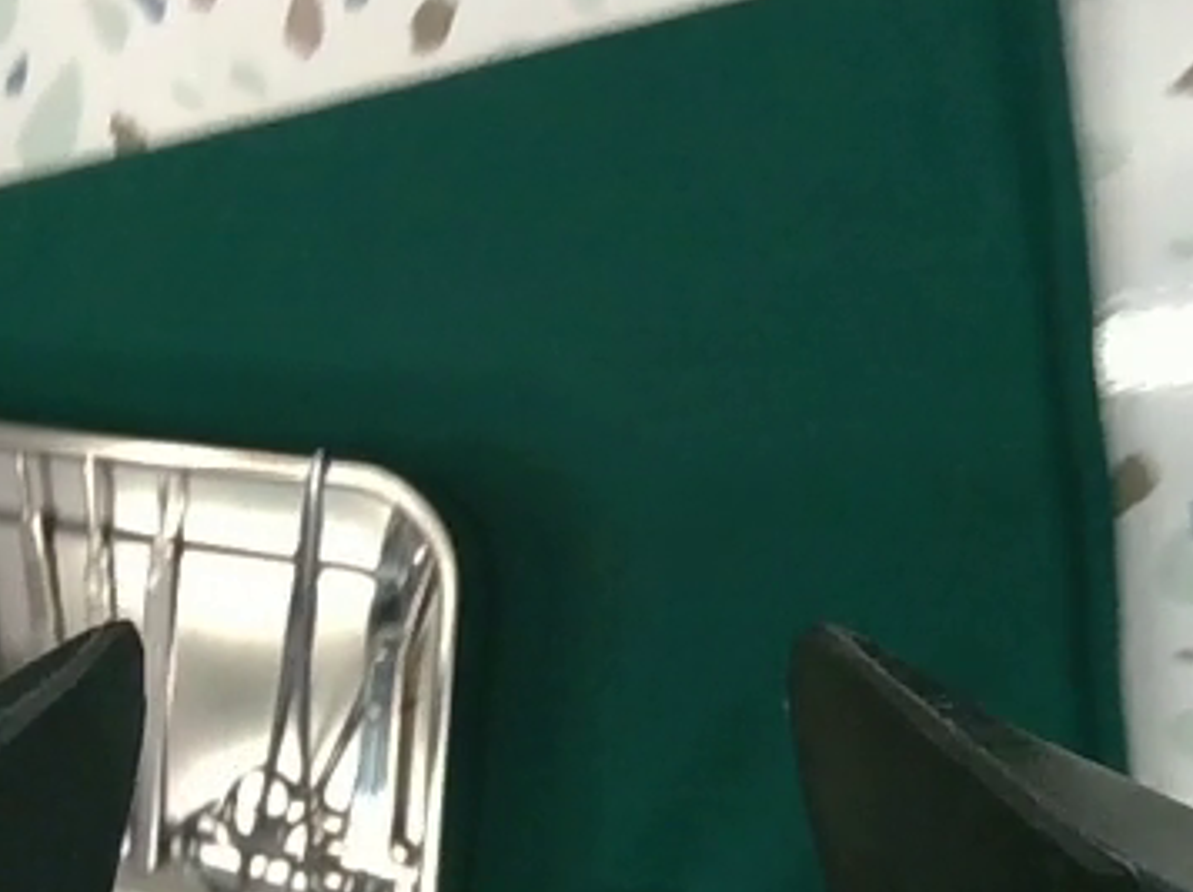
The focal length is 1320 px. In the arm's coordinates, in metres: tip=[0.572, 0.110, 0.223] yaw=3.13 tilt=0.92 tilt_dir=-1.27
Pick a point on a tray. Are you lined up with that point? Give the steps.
Tray: at (235, 619)
Where the gripper would land, going straight down: (761, 554)
Gap right in the image ≈ -0.156 m
Gap up in the image ≈ -0.024 m
Image right, in the arm's axes = (cos(yaw), sin(yaw)) = (cos(3.13), sin(3.13)) = (-1.000, 0.012)
Image up, in the arm's axes = (-sin(yaw), cos(yaw)) = (-0.012, -1.000)
Move = gap right × image right + gap up × image up = -0.156 × (-1.000, 0.012) + (-0.024) × (-0.012, -1.000) = (0.156, 0.022) m
Goal = tip + move = (0.572, 0.110) + (0.156, 0.022) = (0.728, 0.132) m
Length of the move = √(0.156² + 0.022²) = 0.158 m
Lined up (within 0.02 m)? 0.158 ≥ 0.02, so no
